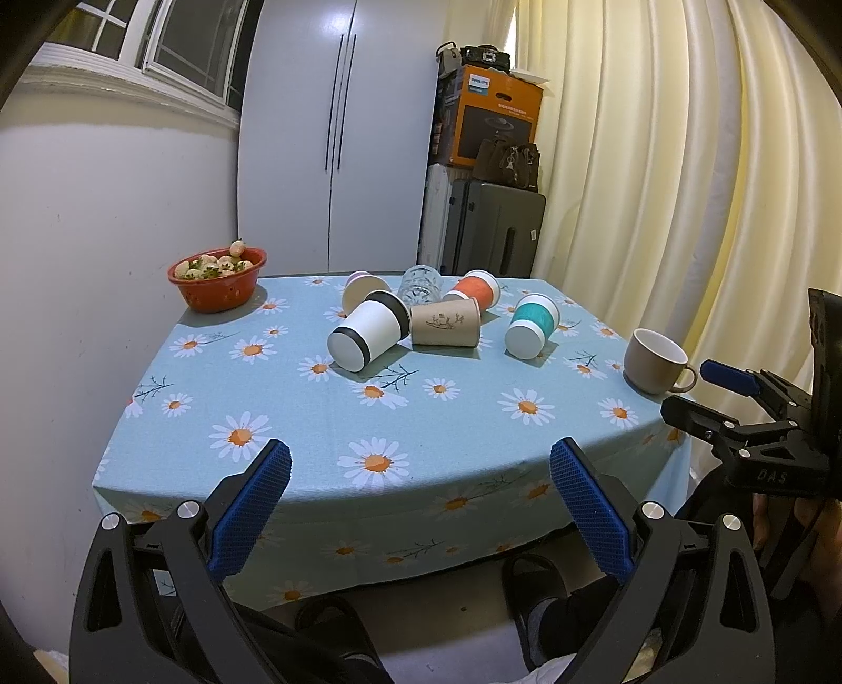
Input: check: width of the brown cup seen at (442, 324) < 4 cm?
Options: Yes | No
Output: No
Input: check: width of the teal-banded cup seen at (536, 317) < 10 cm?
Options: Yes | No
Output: Yes
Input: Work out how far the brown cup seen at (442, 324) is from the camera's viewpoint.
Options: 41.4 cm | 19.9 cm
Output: 41.4 cm
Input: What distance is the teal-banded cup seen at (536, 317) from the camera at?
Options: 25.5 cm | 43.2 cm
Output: 43.2 cm
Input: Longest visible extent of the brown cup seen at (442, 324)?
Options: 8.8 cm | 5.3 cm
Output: 8.8 cm
